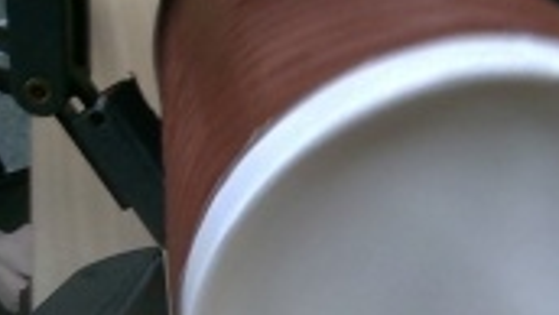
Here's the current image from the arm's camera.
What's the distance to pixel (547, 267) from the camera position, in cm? 7.2 cm
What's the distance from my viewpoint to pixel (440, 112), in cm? 6.3 cm
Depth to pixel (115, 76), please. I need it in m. 0.269 m
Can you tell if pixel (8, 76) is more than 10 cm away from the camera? yes
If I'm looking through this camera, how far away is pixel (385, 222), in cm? 6.8 cm
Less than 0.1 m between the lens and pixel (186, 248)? yes
